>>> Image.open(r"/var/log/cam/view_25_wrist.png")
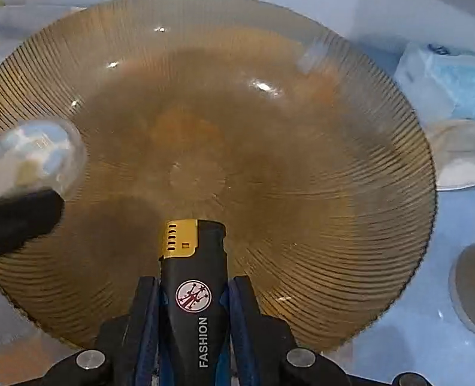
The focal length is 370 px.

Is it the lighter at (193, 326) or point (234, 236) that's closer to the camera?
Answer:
The lighter at (193, 326)
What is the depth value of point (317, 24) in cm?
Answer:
Around 25.8 cm
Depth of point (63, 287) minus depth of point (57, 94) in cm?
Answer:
Around -7.1 cm
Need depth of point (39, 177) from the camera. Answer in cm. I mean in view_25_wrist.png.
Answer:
Around 12.9 cm
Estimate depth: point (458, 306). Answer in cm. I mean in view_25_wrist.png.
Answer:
Around 22.8 cm
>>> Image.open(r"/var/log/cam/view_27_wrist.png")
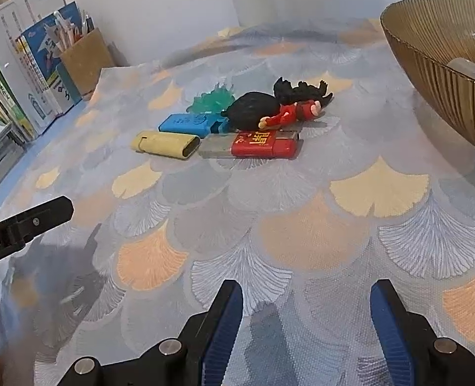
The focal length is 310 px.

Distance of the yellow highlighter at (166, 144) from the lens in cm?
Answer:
Around 25.5 cm
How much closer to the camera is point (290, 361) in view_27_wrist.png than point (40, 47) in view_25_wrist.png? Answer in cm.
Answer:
10.1 cm
